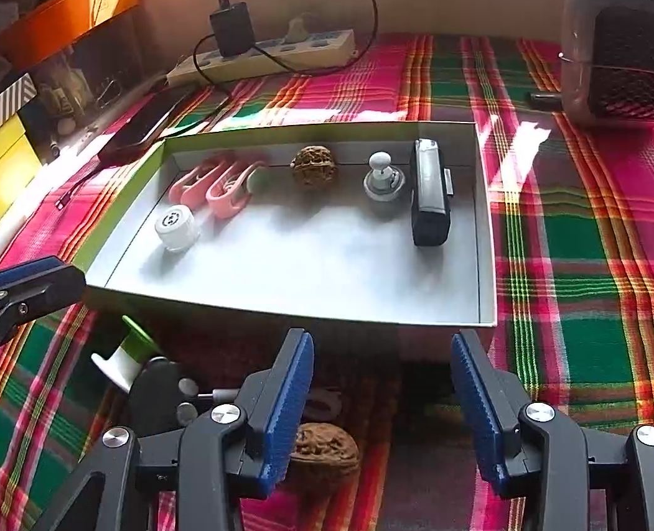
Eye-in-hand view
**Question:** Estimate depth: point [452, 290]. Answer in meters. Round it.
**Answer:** 0.18 m

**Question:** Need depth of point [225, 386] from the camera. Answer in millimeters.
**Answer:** 177 mm

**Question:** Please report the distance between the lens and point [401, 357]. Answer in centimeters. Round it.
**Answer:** 16 cm

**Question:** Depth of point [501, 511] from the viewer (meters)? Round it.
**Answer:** 0.12 m

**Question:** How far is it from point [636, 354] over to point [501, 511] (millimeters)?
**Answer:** 100 mm

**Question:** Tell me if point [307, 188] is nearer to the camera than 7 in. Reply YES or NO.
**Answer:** NO

